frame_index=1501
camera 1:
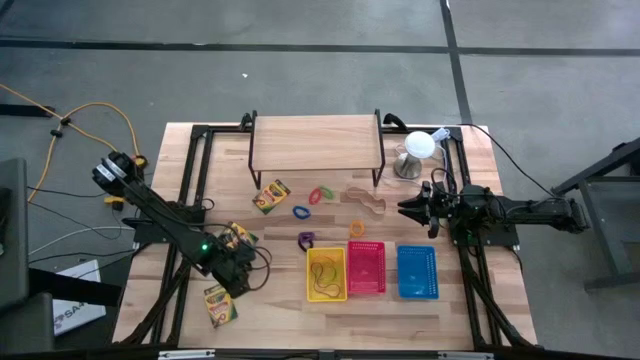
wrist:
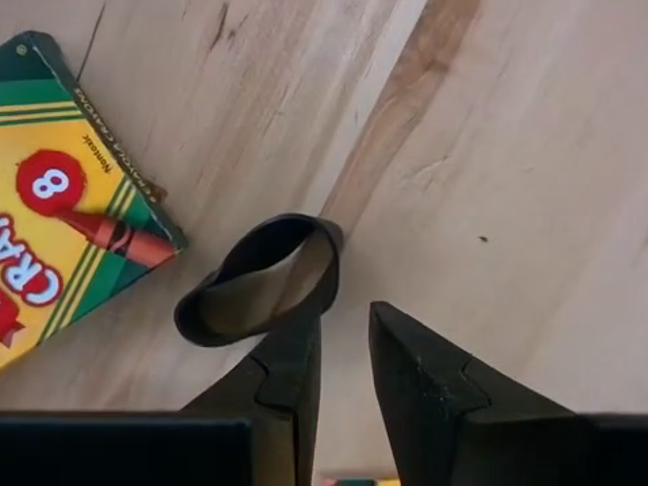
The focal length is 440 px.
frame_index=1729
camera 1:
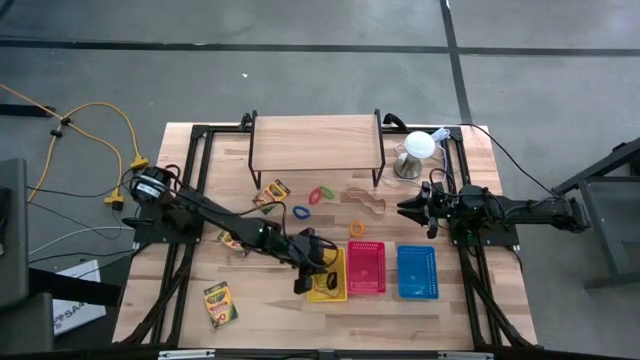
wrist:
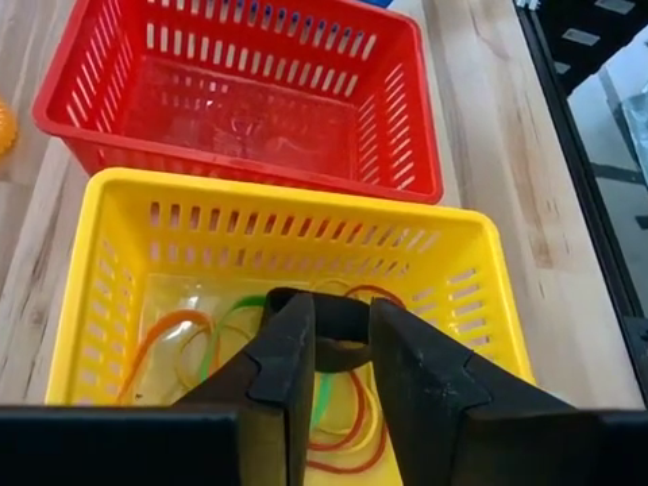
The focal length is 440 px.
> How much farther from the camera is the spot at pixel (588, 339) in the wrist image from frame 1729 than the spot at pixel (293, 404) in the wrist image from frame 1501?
191 mm
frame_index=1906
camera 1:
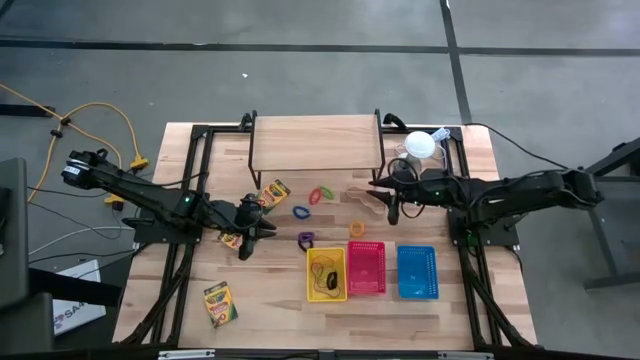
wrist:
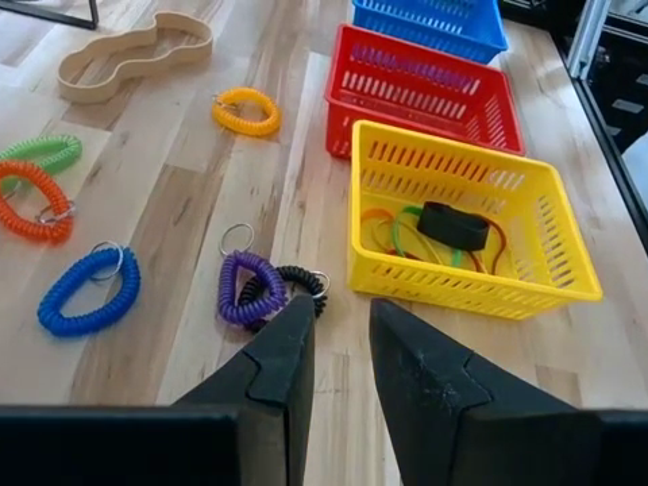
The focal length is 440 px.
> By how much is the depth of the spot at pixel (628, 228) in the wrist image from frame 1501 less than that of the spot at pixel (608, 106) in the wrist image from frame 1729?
1951 mm
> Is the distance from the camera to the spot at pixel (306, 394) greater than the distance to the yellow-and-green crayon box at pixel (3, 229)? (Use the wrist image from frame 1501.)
no
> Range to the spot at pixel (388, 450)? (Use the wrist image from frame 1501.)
152 mm
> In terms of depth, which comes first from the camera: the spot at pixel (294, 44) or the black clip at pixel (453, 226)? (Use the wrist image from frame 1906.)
the black clip at pixel (453, 226)
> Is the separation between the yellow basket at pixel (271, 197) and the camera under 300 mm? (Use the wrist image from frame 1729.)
yes
